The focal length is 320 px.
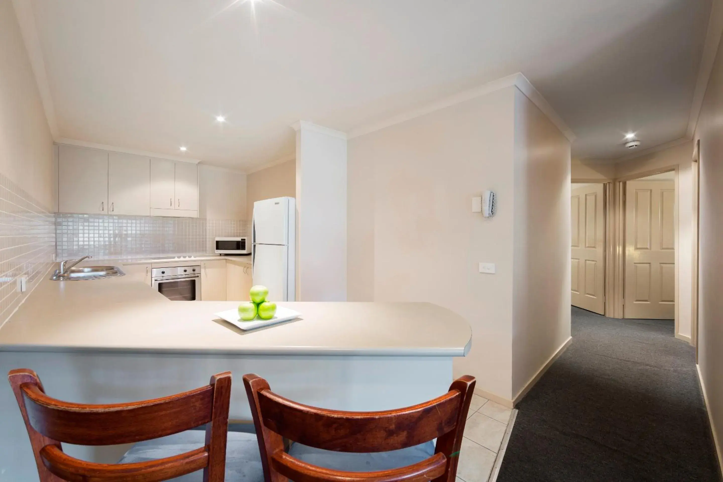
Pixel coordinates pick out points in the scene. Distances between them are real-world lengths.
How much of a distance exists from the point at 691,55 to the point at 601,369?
96.4 inches

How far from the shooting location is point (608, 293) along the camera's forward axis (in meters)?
4.67

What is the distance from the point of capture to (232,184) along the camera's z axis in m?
5.28

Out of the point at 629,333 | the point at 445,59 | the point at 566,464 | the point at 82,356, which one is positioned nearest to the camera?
the point at 82,356

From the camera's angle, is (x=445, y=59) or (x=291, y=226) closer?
(x=445, y=59)

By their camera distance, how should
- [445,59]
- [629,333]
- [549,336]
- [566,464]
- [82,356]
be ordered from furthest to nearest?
[629,333], [549,336], [445,59], [566,464], [82,356]

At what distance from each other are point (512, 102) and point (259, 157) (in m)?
3.35

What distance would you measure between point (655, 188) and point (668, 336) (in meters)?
2.07

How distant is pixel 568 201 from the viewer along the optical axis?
11.2ft

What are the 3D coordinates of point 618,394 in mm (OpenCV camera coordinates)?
(1929, 1153, 2410)

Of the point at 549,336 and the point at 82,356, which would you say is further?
the point at 549,336

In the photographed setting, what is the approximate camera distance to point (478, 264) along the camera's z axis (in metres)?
2.39

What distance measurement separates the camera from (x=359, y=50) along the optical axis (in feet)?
6.26

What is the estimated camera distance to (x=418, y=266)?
9.11ft

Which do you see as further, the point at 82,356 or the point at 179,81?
the point at 179,81

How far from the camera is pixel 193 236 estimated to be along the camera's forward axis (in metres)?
4.93

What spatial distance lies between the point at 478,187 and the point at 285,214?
1.76 meters

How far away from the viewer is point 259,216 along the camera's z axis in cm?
349

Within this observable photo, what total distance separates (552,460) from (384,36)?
247cm

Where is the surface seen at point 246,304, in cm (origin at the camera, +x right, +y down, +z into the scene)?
(-45, 25, 126)

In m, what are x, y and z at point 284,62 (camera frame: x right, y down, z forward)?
(-0.50, -1.14, 2.05)

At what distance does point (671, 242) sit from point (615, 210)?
2.70 feet

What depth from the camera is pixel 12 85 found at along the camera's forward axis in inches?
60.0
